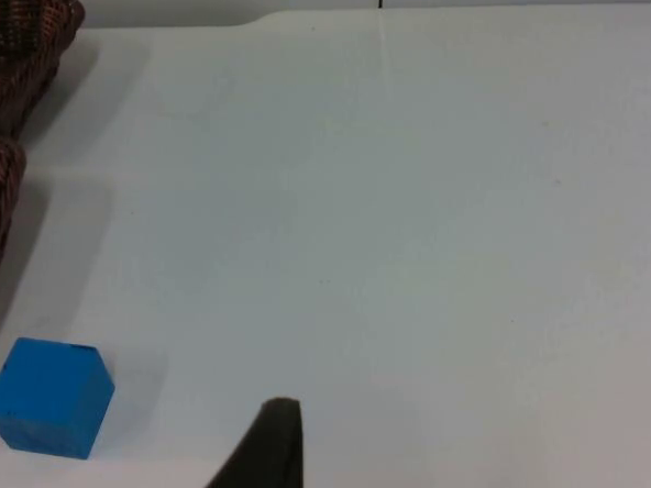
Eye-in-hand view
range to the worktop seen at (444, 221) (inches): 20.7
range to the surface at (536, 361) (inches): 17.4
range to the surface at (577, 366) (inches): 17.3
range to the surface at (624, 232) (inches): 20.3
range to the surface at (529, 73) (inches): 25.7
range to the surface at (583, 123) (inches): 23.7
